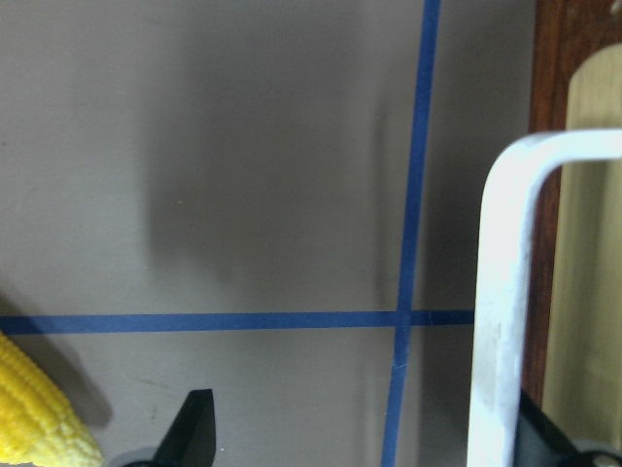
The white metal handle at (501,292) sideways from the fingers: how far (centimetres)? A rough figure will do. right 4
